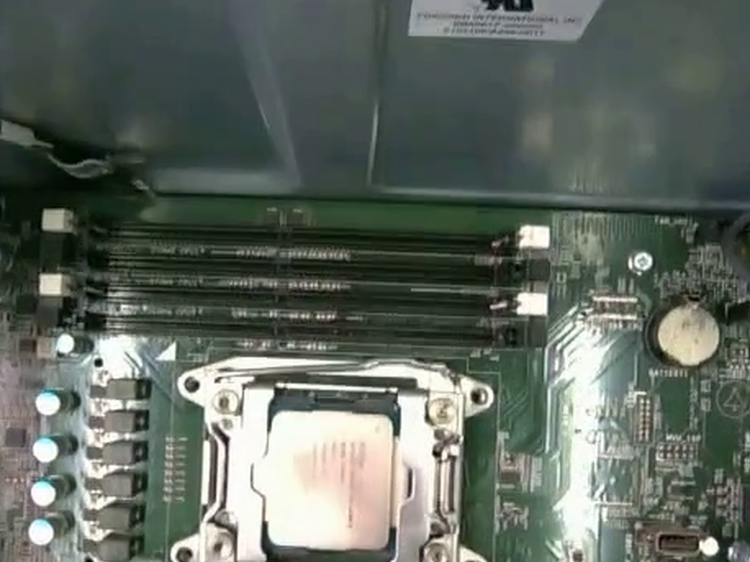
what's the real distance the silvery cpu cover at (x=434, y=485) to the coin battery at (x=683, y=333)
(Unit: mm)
94

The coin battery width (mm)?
23

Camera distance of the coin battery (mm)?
208

